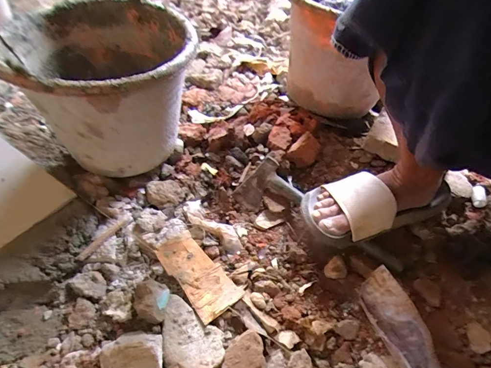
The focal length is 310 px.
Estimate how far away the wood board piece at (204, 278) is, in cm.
45.6
